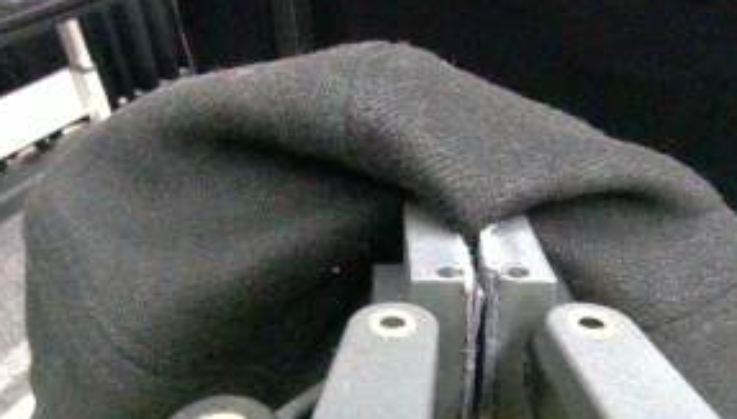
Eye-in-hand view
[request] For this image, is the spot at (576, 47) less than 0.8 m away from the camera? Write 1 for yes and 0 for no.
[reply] 0
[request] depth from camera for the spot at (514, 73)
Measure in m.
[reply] 1.4 m
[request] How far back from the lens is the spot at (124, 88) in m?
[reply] 1.9 m
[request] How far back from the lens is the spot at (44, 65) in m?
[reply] 1.7 m
